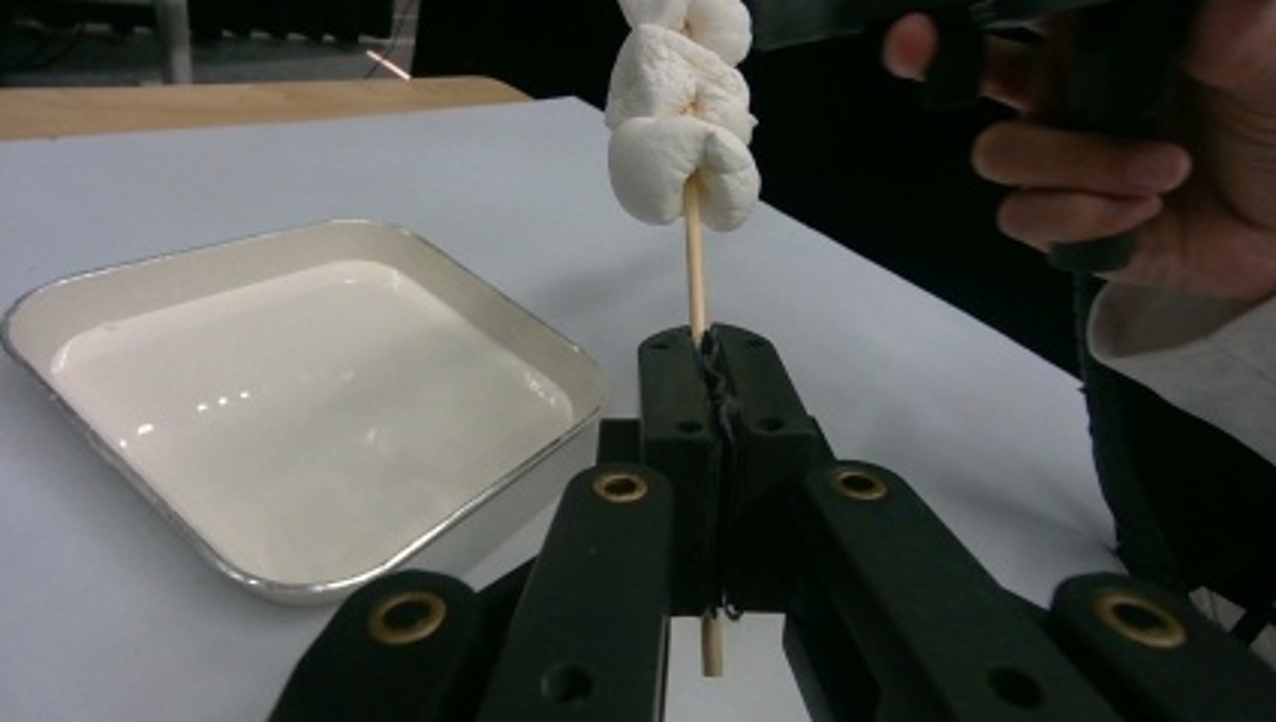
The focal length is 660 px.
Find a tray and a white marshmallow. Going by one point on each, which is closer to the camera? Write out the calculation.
Tray: pixel (317, 389), depth ≈ 23.3 cm
White marshmallow: pixel (666, 148), depth ≈ 9.8 cm
Depths: 9.8 < 23.3
Answer: white marshmallow
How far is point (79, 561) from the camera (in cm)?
16.6
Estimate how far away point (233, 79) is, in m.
1.715
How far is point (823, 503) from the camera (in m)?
0.069
